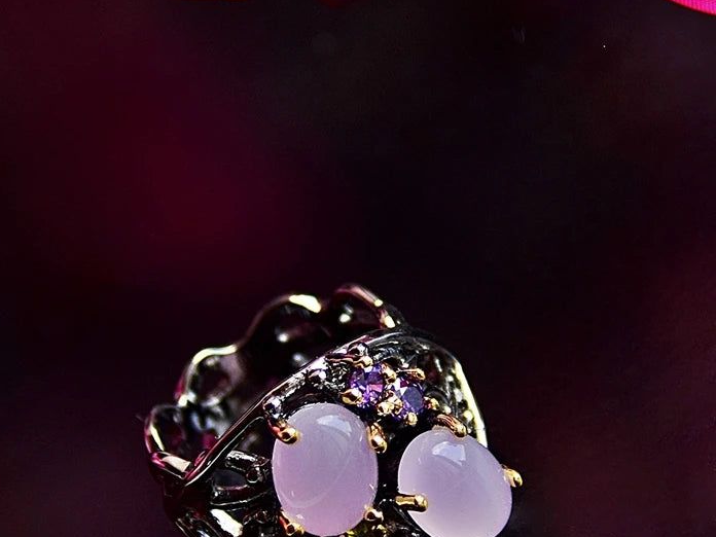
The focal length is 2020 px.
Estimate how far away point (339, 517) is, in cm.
13.2
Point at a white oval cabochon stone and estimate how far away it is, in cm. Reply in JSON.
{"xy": [325, 470], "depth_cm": 13.1}
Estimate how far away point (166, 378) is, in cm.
15.2
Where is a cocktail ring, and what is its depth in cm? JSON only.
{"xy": [330, 453], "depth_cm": 13.2}
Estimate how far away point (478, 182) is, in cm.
15.4
